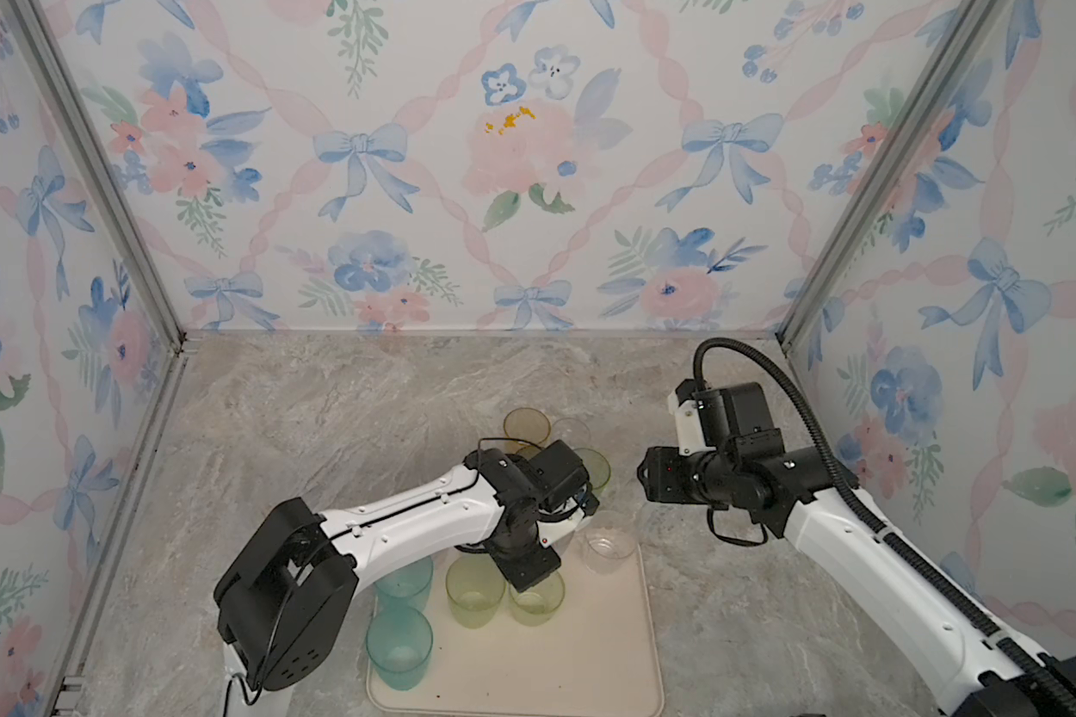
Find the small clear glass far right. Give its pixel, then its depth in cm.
(609, 537), 94.7 cm
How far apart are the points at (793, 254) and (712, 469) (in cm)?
66.2
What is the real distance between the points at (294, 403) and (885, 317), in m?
1.00
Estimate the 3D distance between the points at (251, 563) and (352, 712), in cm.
40.4
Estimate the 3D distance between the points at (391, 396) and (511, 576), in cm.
47.8
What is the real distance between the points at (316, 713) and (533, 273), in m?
0.81
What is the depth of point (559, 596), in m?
0.83
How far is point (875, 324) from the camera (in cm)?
104.8
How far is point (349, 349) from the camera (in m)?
1.23
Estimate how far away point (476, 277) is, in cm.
119.4
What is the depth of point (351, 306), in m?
1.24
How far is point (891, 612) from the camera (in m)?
0.48
